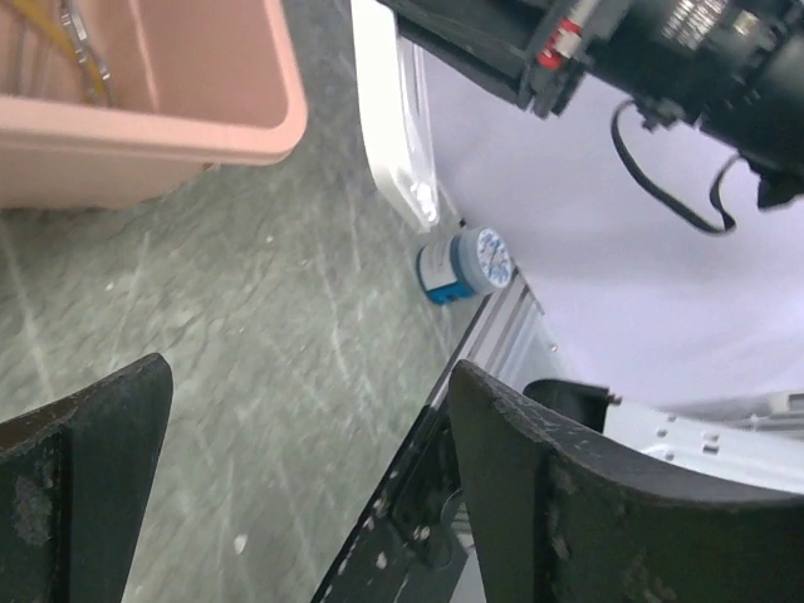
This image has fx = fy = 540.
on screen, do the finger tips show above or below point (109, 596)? Above.
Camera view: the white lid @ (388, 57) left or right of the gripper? Right.
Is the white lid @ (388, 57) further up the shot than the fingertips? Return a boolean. True.
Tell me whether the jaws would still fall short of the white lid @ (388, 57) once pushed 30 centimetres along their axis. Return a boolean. False
